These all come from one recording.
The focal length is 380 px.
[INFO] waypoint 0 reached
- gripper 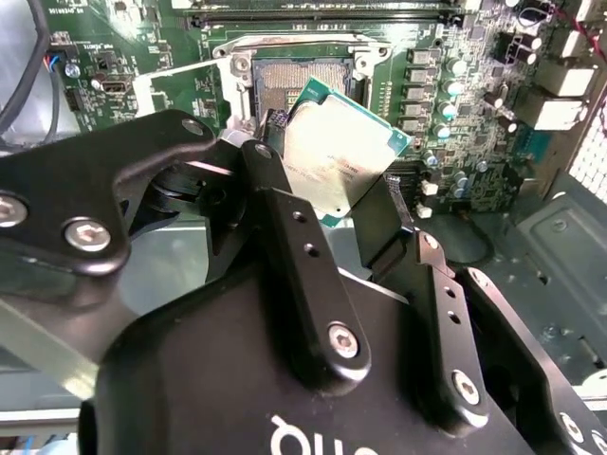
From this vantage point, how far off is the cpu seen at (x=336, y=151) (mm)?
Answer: 148 mm
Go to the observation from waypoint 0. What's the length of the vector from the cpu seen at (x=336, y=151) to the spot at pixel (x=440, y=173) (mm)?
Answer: 134 mm
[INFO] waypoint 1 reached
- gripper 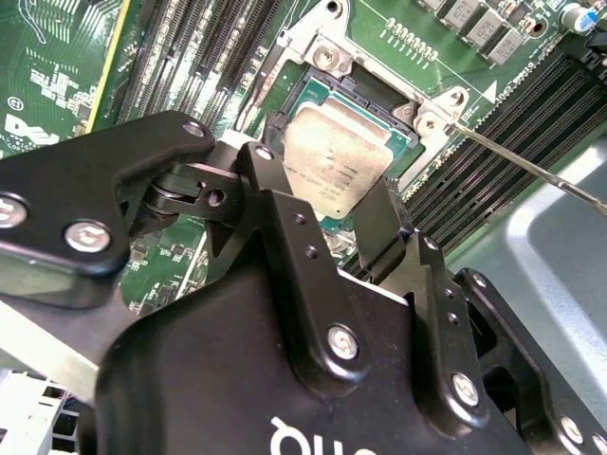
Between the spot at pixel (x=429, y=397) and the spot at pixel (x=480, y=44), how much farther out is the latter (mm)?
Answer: 52 mm
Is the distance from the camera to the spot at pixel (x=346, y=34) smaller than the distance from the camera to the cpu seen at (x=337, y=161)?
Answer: Yes
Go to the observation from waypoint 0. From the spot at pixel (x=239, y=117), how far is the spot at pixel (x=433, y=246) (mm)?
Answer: 152 mm
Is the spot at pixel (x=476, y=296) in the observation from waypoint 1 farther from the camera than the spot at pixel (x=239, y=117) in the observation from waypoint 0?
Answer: No
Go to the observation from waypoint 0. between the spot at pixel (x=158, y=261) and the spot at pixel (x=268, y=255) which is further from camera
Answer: The spot at pixel (x=158, y=261)
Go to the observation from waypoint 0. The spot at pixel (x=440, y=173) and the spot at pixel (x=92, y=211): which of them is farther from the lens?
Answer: The spot at pixel (x=440, y=173)
